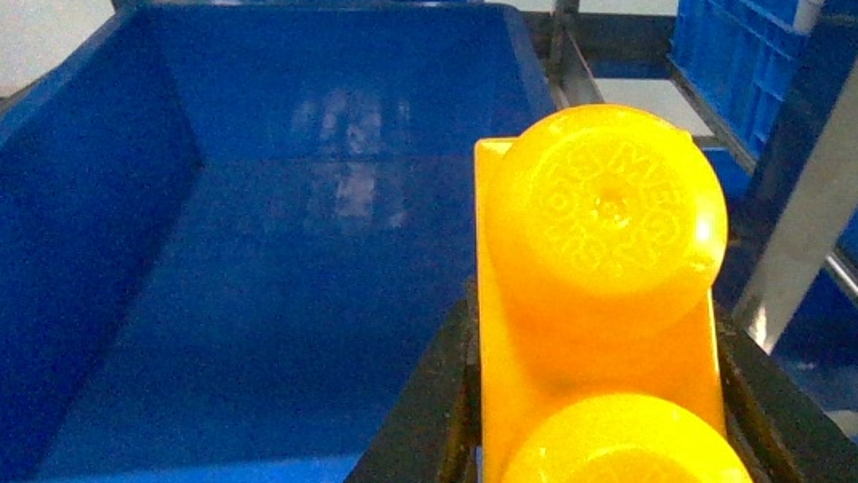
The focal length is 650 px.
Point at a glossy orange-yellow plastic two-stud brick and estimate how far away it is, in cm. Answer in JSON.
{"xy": [608, 454], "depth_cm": 6.4}
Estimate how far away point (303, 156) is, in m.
0.682
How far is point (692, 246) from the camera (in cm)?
6.8
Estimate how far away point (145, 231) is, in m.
0.545
